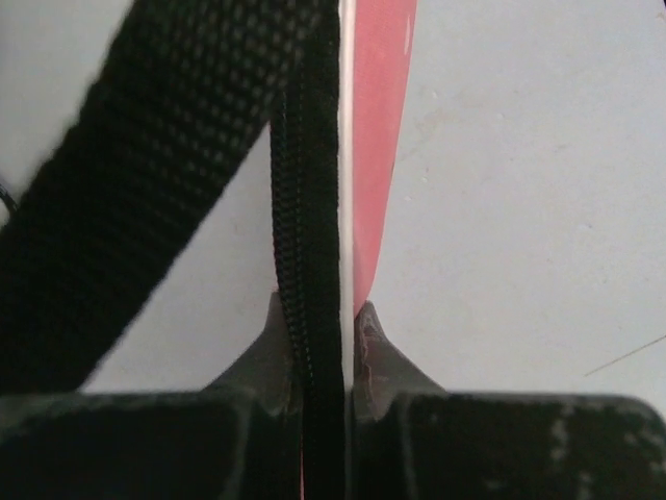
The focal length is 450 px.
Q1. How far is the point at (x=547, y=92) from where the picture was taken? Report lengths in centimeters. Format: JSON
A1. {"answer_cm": 19.9}

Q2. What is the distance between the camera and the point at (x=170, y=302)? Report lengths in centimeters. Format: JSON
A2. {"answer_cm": 33.9}

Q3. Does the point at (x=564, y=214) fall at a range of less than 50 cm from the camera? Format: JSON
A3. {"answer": true}

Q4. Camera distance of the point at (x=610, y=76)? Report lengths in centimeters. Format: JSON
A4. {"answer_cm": 18.7}

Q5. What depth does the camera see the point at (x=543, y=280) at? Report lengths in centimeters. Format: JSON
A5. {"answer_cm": 22.0}

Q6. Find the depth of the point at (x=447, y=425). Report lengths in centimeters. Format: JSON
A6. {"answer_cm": 3.2}

